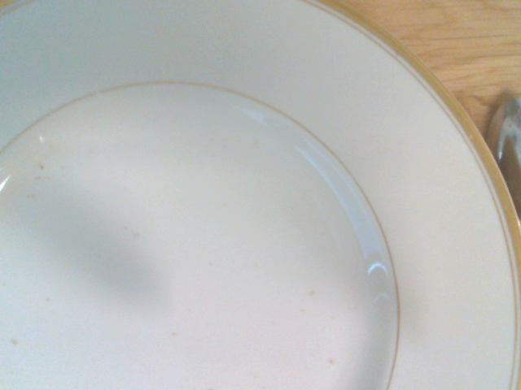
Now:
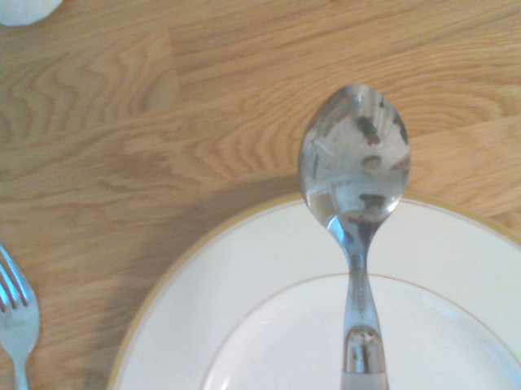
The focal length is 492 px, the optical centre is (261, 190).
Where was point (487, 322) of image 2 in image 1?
[358, 214]
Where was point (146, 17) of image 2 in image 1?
out of view
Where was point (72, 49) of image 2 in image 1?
out of view
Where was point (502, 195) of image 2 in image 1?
[432, 68]
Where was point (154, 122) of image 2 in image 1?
out of view
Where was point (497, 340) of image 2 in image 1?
[365, 238]
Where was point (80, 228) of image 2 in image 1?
out of view
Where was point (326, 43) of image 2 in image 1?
out of view
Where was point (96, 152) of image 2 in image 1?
out of view
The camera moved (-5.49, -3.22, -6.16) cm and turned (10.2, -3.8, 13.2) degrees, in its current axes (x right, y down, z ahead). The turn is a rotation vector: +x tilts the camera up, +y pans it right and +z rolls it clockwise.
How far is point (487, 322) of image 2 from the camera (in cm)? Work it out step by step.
Match in image 1: (358, 214)
Lens distortion: small
Corrected for the turn = (358, 214) rotated by (-10.2, 3.8, -13.2) degrees = (408, 276)
Parallax in x = 408 - 487 = -79 px
Pixels from centre = 408 - 261 = 147 px
Depth = (focal length × move right - pixels from centre × move ahead) / parallax = (492 × (-5.49) - 147 × (-6.16)) / (-79) = (-2701.08 - (-905.52)) / (-79) = -1795.56 / (-79) = 22.7 cm
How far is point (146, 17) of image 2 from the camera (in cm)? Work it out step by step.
Match in image 1: out of view, so can't triangulate
Depth ≈ 31.0 cm
